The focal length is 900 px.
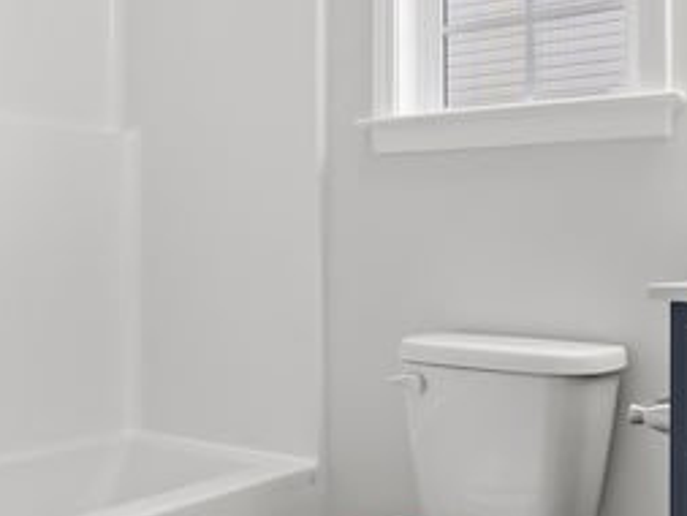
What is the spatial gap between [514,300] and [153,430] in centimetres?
119

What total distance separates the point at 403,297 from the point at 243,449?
621mm

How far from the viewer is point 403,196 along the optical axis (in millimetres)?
2030

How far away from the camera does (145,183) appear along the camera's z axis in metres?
2.61

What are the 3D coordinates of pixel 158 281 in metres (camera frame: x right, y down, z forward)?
(-0.49, 0.06, 2.55)

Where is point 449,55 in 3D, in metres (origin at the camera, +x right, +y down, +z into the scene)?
(0.25, -0.48, 2.08)

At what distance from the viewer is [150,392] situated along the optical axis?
101 inches

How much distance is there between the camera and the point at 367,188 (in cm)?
210

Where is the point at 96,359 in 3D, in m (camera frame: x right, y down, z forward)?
(-0.65, 0.27, 2.55)

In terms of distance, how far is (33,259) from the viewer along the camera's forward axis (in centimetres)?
243

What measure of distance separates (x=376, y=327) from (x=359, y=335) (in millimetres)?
53

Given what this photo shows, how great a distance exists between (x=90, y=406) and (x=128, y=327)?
0.23m

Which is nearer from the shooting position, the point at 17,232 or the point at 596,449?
the point at 596,449

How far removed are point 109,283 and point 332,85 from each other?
887mm

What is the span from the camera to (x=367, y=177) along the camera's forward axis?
210 cm

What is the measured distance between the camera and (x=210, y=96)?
7.91 ft

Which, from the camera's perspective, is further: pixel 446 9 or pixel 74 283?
pixel 74 283

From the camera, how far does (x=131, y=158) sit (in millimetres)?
2628

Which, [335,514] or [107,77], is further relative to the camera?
[107,77]

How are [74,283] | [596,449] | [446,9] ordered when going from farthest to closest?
[74,283]
[446,9]
[596,449]

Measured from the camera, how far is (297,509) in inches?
83.7

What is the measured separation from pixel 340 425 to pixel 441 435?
0.47m

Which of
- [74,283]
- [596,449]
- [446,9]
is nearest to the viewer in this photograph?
[596,449]
